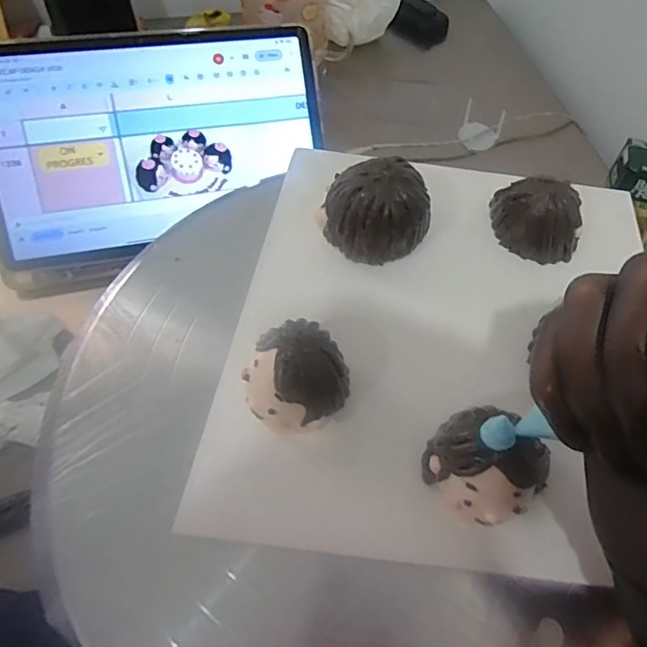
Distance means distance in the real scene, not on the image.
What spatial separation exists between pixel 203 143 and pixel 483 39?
0.423m

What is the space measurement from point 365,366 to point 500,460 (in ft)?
0.257

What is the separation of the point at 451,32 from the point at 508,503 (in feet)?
2.014

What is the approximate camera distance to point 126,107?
0.407 metres

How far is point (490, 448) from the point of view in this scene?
0.638 ft

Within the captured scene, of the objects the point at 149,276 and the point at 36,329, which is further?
the point at 36,329

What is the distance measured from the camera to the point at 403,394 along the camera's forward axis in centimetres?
24.3

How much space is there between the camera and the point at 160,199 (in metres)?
0.432

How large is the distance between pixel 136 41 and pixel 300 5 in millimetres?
177

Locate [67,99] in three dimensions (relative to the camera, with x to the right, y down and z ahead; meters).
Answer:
(-0.191, -0.173, 0.402)

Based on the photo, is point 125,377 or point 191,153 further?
point 191,153

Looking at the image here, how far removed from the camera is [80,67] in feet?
1.316

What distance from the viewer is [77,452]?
0.248 metres

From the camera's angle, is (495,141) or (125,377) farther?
(495,141)

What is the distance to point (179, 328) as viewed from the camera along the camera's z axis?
0.902 ft

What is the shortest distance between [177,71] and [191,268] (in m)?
0.206

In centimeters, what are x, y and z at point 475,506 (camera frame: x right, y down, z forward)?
(5.9, 6.8, 20.4)

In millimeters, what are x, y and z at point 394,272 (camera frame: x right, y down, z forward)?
(40, -29, 276)

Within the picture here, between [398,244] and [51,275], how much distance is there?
307mm

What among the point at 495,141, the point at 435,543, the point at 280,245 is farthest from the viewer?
the point at 495,141

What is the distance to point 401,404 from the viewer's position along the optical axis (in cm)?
24.1

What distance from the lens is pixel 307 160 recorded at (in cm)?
31.4

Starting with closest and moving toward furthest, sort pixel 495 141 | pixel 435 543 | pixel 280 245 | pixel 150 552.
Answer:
pixel 435 543, pixel 150 552, pixel 280 245, pixel 495 141
